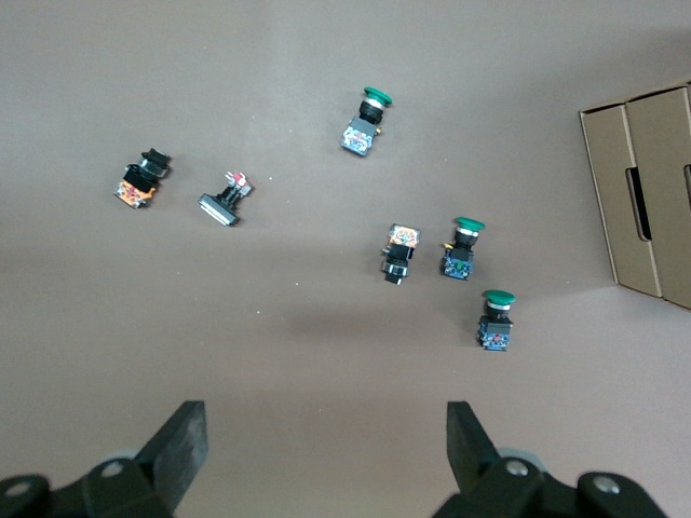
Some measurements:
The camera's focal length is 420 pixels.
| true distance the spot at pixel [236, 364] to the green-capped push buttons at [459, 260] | 34.1 centimeters |
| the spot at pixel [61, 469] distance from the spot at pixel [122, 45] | 61.1 centimeters |
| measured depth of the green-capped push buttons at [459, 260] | 54.7 centimeters |
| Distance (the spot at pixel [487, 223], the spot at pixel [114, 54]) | 52.4 centimeters |
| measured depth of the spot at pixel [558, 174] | 54.8 centimeters |
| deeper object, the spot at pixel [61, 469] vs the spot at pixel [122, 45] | The spot at pixel [61, 469] |
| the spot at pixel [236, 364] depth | 59.3 centimeters |
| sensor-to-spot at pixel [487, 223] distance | 56.0 centimeters |
